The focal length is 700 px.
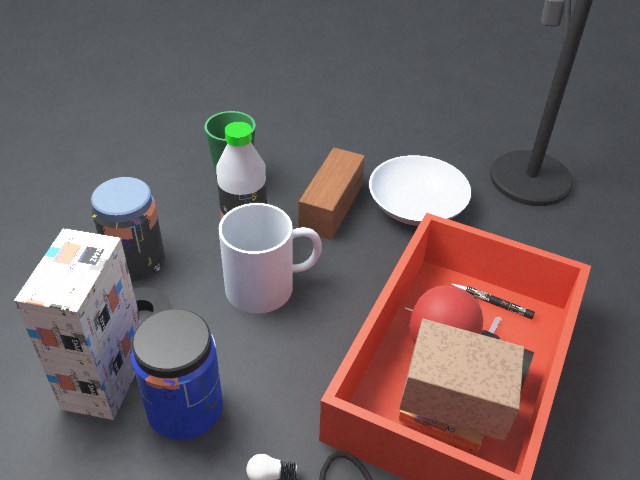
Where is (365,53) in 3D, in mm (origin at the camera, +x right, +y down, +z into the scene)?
(83, -340, 1283)

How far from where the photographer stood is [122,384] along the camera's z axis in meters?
0.742

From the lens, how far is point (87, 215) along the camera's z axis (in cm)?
95.7

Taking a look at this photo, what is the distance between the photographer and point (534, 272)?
0.837 meters

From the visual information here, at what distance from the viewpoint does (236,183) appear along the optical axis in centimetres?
81.9

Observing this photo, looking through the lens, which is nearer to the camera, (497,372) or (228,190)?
(497,372)

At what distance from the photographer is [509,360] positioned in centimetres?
68.3

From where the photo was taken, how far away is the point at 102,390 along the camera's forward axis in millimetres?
695

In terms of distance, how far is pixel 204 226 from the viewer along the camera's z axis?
3.106 ft

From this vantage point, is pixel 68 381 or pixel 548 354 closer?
pixel 68 381

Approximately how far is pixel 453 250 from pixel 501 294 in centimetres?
8.0

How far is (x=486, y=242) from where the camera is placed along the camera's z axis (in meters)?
0.841

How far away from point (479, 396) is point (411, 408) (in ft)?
0.231

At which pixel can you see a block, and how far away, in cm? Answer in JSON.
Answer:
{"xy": [331, 192], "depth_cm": 92.0}

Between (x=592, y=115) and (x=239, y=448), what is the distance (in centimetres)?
80.7

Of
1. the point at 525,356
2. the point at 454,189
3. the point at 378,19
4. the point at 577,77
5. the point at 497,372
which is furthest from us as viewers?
the point at 378,19

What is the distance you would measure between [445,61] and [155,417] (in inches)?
33.64

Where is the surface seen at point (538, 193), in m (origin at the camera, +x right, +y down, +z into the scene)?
(0.308, -0.066, 0.991)
